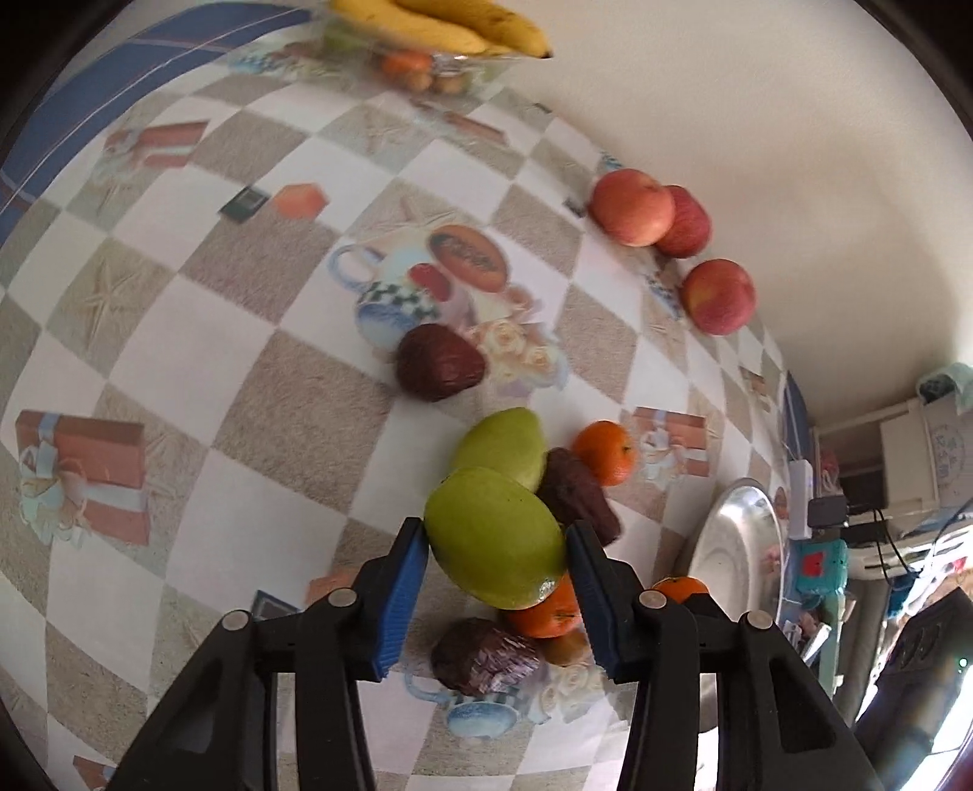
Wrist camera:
A grasp on the wrinkled dark date @ column 437, row 364 requires a jaw opening of about 3 cm.
In this image, the depth of the green fruit @ column 498, row 542 is roughly 10 cm.
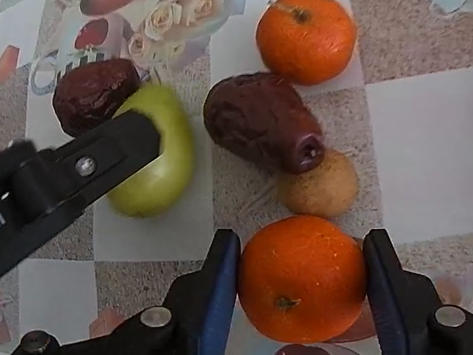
A grasp on the wrinkled dark brown date @ column 257, row 116 requires a jaw opening of about 3 cm.
In this image, the depth of the small green fruit @ column 146, row 194 is roughly 13 cm.
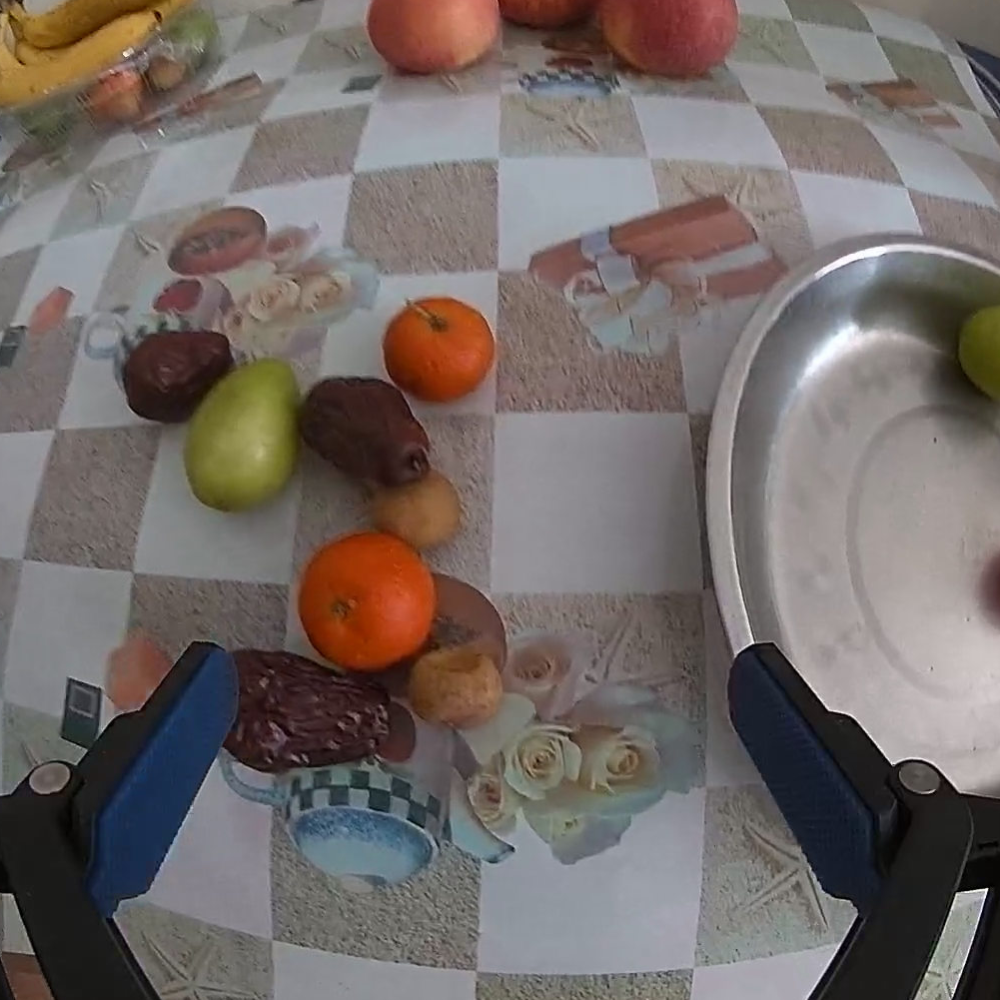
In this image, the depth of the green fruit @ column 240, row 451 is roughly 18 cm.
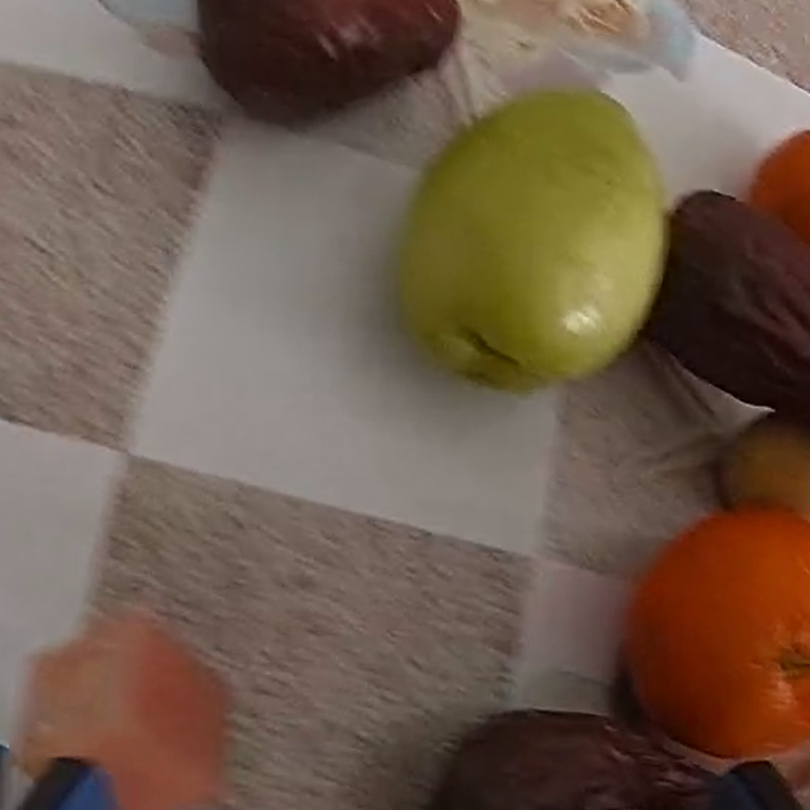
In this image, the depth of the green pear @ column 535, row 227 is roughly 12 cm.
